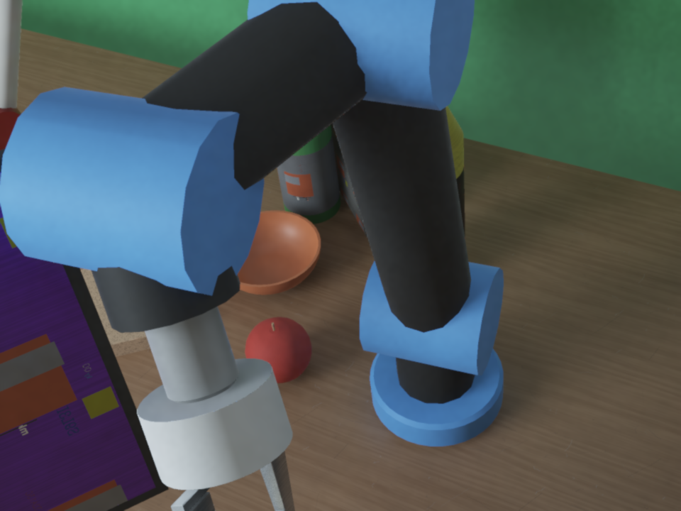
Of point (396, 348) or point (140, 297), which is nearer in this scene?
point (140, 297)

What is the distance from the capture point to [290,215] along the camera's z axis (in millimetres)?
1176

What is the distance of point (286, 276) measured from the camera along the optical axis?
45.45 inches

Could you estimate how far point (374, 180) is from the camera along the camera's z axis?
69.3cm

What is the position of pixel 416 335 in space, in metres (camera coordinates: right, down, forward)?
(0.067, 0.070, 0.891)

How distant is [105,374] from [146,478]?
13.2cm

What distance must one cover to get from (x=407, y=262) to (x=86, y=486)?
0.985 ft

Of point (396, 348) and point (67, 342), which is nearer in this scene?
point (67, 342)

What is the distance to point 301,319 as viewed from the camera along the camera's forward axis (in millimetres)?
1111

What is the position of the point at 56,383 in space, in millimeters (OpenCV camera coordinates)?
(-195, 88, 693)

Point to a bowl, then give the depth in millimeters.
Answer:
[279, 253], 1181 millimeters

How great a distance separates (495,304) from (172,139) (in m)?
0.482

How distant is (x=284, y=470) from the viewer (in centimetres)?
65.1

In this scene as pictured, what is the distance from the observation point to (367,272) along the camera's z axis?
115.2 centimetres

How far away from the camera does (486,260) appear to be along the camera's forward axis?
1146 mm

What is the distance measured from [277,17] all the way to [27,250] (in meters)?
0.189

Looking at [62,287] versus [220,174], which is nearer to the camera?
[220,174]

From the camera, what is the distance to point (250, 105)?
545 millimetres
